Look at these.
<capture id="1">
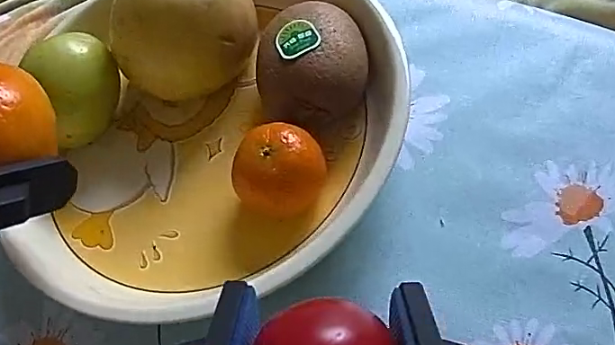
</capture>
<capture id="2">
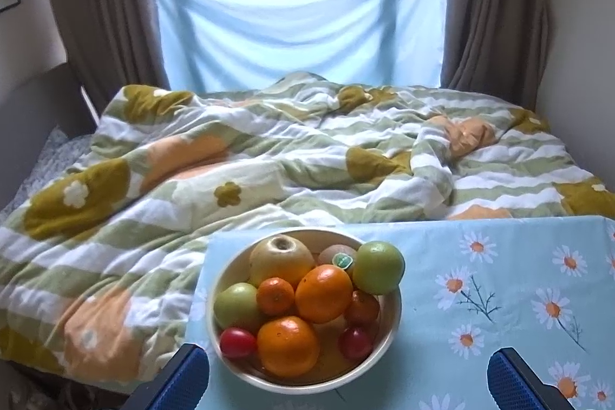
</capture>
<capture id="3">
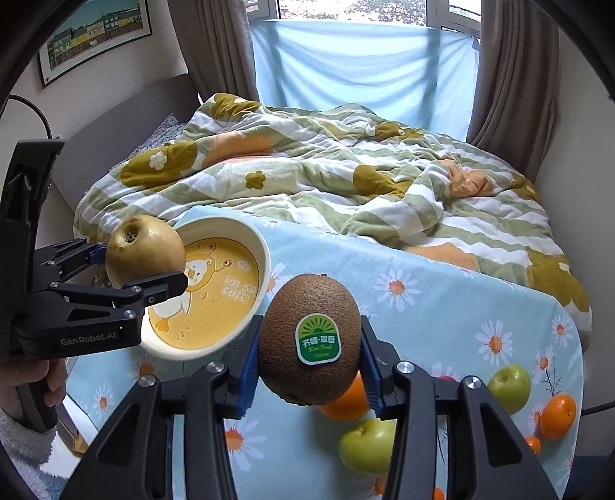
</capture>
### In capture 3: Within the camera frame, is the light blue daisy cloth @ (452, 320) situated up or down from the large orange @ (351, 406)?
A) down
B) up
B

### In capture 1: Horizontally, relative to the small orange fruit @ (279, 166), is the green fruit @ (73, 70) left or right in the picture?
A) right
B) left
B

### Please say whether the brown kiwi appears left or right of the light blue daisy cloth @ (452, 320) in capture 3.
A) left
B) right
A

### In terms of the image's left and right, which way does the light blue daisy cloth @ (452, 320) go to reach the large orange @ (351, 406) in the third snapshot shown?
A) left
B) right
A

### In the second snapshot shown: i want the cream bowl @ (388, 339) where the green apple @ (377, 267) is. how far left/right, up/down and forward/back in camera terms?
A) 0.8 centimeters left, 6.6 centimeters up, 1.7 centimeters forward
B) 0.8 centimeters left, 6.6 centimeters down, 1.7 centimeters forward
A

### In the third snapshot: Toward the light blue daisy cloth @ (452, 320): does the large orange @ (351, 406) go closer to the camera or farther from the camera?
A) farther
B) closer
A

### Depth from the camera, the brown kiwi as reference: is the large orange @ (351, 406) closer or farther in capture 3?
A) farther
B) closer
A

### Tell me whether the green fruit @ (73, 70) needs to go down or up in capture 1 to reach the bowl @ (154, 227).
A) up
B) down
B

